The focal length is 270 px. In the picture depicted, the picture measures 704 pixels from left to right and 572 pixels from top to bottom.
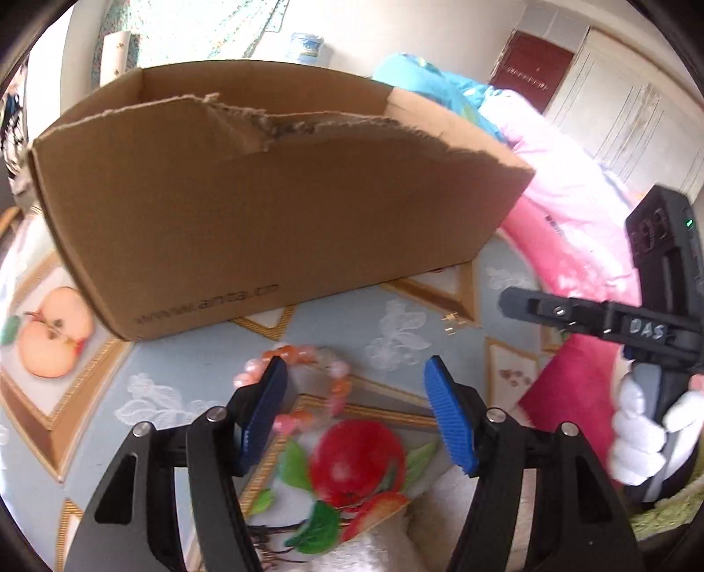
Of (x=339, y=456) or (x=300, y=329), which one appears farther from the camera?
(x=300, y=329)

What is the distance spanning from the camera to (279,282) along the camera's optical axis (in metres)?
0.132

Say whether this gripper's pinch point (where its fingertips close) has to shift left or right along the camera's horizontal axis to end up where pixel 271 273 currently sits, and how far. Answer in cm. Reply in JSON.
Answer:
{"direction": "left", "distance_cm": 3.8}

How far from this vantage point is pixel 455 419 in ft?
0.254

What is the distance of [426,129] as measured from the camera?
24.7 centimetres

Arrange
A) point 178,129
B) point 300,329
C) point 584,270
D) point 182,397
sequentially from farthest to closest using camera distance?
point 584,270 > point 300,329 > point 182,397 > point 178,129

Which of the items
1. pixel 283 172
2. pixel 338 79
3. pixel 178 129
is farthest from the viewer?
pixel 338 79

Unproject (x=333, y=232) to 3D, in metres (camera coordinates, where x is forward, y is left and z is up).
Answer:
(0.122, 0.009, 0.029)

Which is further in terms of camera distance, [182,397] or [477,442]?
[182,397]

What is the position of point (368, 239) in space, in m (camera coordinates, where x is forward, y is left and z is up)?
(0.139, -0.008, 0.030)

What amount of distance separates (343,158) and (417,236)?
0.085 metres

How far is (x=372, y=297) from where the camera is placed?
181mm

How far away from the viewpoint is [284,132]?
69 millimetres

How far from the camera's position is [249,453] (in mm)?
65

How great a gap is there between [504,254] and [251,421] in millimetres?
293

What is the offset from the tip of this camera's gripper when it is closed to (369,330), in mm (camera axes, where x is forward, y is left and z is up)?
(33, -11, 14)

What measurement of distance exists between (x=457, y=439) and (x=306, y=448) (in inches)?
2.77

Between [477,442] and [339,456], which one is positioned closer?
[477,442]

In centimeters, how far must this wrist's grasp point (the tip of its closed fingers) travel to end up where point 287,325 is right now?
4.4

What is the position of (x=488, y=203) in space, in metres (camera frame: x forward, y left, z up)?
(0.168, -0.097, 0.067)

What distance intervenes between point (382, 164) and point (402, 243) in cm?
6.6

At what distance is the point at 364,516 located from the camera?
0.318 feet

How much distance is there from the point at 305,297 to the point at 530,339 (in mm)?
203

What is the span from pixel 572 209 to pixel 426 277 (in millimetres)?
415

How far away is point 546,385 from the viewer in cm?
25.7

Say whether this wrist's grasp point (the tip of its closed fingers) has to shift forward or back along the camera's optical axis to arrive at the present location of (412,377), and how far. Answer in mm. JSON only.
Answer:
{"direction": "forward", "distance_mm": 22}

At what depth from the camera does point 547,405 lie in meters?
0.252
